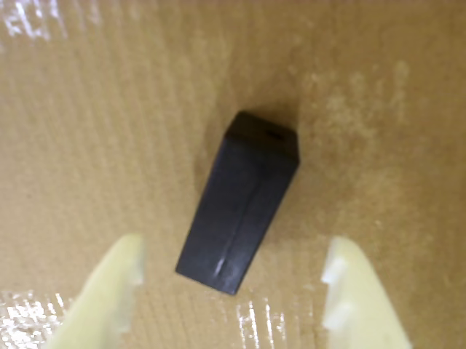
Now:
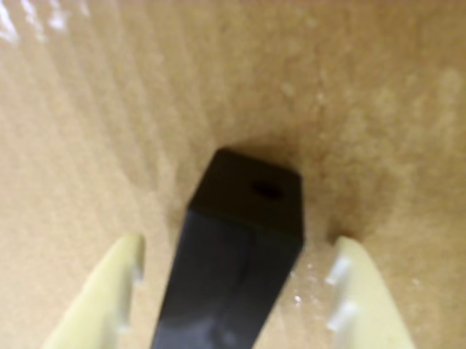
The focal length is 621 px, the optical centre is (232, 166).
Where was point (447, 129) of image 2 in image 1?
[399, 103]
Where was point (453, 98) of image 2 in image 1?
[403, 81]
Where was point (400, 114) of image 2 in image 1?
[367, 91]
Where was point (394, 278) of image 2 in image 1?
[359, 221]
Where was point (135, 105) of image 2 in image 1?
[182, 76]
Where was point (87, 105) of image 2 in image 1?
[148, 74]
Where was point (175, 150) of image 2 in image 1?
[207, 112]
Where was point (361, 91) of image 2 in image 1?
[342, 74]
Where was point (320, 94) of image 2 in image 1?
[314, 75]
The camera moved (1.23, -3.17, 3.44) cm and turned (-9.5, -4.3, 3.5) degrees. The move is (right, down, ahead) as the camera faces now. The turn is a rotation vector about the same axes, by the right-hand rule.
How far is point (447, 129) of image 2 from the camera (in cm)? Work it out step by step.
Same point in image 1: (399, 103)
Lens distortion: small
Without the rotation = (399, 103) rotated by (9.5, 4.3, -3.5) degrees = (449, -19)
Shift in y = -19 - 129 = -148 px
Pixels from centre = -19 - 166 = -185 px
Depth = (focal length * move down - pixels from centre * move ahead) / shift = (621 * (-3.17) - (-185) * 3.44) / (-148) = (-1968.57 - (-636.4)) / (-148) = -1332.17 / (-148) = 9.0 cm
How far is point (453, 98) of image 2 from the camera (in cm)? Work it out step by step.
Same point in image 1: (403, 81)
Lens distortion: small
Without the rotation = (403, 81) rotated by (9.5, 4.3, -3.5) degrees = (453, -43)
Shift in y = -43 - 98 = -141 px
Pixels from centre = -43 - 166 = -209 px
Depth = (focal length * move down - pixels from centre * move ahead) / shift = (621 * (-3.17) - (-209) * 3.44) / (-141) = (-1968.57 - (-718.96)) / (-141) = -1249.61 / (-141) = 8.9 cm
